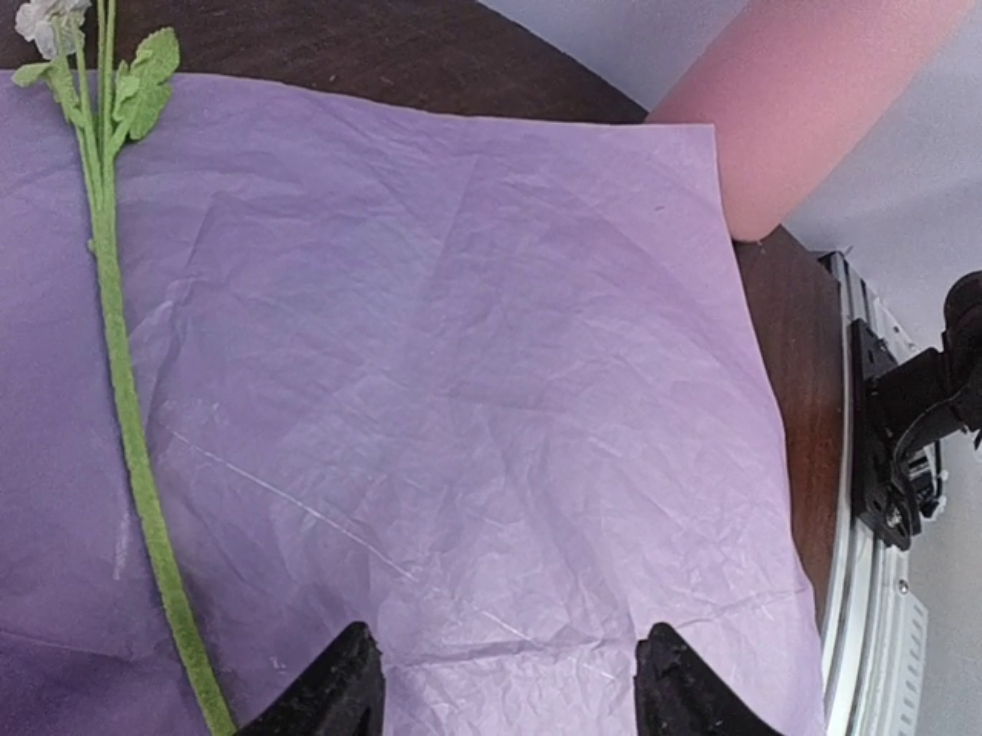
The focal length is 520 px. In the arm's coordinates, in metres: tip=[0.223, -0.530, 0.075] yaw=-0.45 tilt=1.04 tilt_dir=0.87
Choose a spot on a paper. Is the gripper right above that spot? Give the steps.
Paper: at (462, 410)
Where the gripper would land: (432, 656)
Gap right in the picture ≈ 0.005 m
Gap up in the picture ≈ 0.084 m
Picture right, in the arm's axes = (cos(yaw), sin(yaw)) = (cos(-0.45), sin(-0.45)) = (0.900, -0.435)
Picture up, in the arm's axes = (-sin(yaw), cos(yaw)) = (0.435, 0.900)
Move = gap right × picture right + gap up × picture up = 0.005 × (0.900, -0.435) + 0.084 × (0.435, 0.900) = (0.041, 0.073) m
New position = tip + move = (0.223, -0.530) + (0.041, 0.073) = (0.264, -0.457) m
Length of the move = √(0.041² + 0.073²) = 0.084 m
Lined up (within 0.02 m)? 0.084 ≥ 0.02, so no
